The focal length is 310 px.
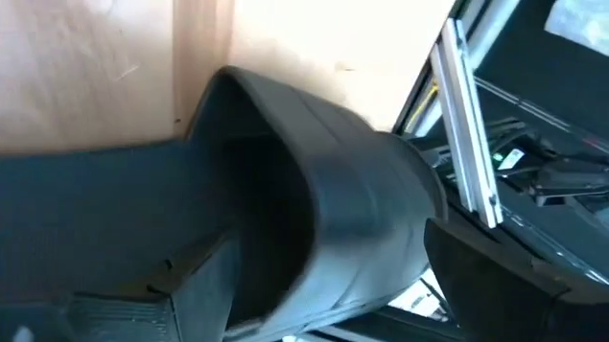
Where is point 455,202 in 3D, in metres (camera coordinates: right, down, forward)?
(0.119, 0.025, 0.242)

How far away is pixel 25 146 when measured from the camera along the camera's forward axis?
4.21 inches

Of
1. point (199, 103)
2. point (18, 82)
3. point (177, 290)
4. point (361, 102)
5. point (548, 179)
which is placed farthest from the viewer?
point (548, 179)

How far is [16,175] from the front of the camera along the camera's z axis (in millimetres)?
104

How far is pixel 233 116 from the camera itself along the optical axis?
143mm

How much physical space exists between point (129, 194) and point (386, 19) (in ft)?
0.53

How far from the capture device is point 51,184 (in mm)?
107

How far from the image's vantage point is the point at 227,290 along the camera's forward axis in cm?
8.9

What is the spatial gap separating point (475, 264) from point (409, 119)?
0.679 feet

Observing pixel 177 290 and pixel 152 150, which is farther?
pixel 152 150

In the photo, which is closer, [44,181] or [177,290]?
[177,290]

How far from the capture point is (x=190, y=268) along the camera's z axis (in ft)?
0.23

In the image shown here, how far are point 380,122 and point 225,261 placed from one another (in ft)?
0.63

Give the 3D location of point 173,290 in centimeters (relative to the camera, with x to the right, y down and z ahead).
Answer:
(-2.6, 2.3, 6.0)

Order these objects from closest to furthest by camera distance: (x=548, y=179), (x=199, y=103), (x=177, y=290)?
1. (x=177, y=290)
2. (x=199, y=103)
3. (x=548, y=179)

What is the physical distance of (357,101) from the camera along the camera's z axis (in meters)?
0.21

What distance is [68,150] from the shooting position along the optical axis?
4.56 inches

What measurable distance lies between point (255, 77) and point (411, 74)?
152mm

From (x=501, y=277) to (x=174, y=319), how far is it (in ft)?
0.24

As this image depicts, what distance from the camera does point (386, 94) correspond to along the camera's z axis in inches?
8.90

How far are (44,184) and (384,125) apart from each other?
216mm

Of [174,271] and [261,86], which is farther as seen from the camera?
[261,86]

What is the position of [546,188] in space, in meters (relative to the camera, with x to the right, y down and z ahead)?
(0.291, 0.021, 0.367)
